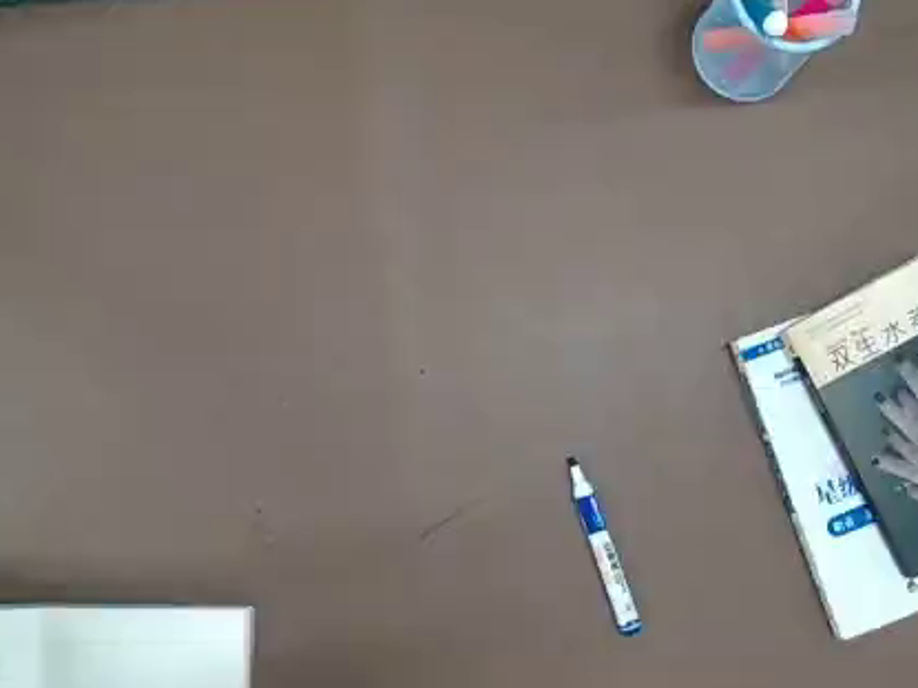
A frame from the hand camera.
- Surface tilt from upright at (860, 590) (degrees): 88 degrees
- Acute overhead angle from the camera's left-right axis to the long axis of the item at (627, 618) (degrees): 71 degrees
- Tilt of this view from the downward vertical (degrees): 6 degrees
